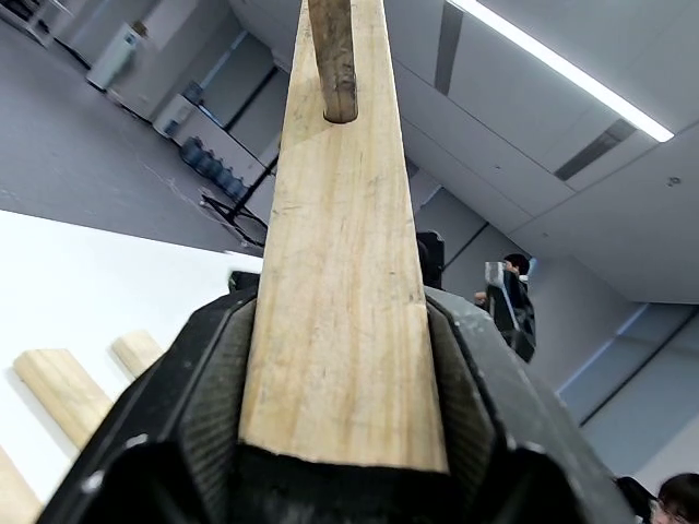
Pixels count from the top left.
1. How much depth separates point [346, 474] from point [56, 452]?
185 mm
2. Need depth of point [348, 169] from the camera.
102 mm
3. Please tell me the depth of point [126, 344] as seen from the camera.
371 mm
4. Give the depth of point [301, 459] relative to the camera.
63 mm
5. How much distance lies between point [56, 452] and point [321, 107], point to point?
317 mm
6. depth of point [326, 155]
105 mm
